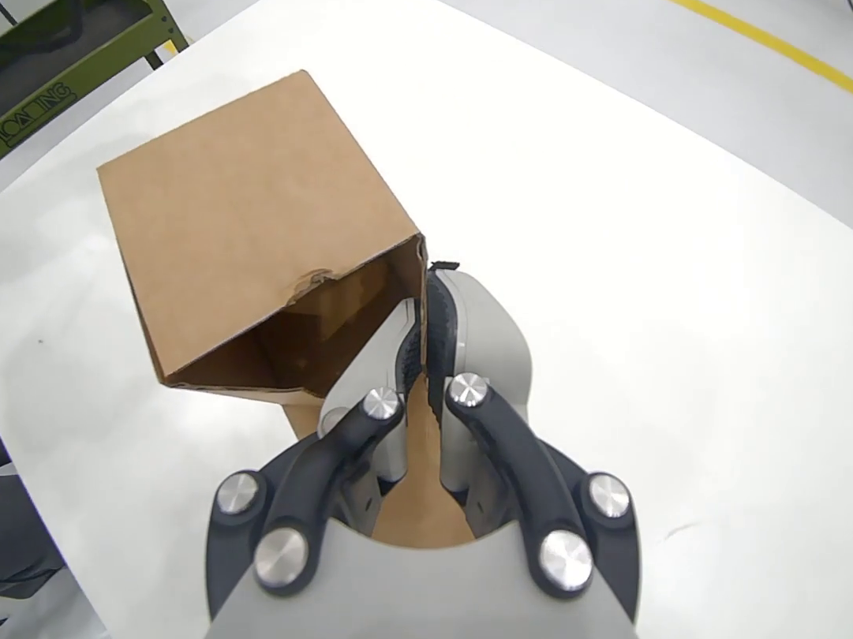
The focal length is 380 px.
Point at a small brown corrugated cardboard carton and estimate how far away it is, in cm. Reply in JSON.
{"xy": [268, 251], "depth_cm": 10.6}
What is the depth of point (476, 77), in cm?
37.7
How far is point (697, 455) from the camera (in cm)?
24.2
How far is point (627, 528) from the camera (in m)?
0.064
